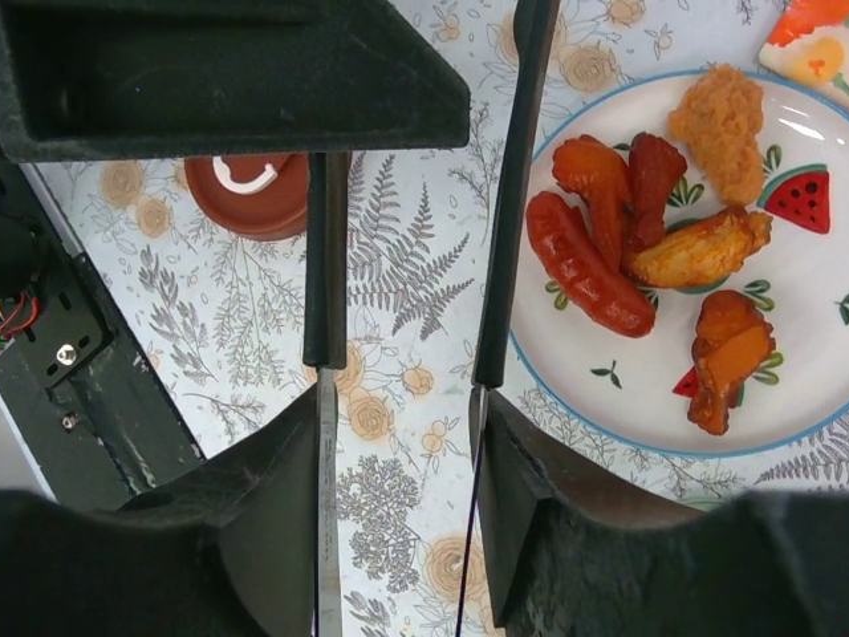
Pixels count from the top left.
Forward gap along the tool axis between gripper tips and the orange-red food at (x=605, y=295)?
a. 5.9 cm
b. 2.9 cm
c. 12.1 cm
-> c
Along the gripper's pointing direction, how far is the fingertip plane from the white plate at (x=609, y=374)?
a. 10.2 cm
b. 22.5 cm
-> a
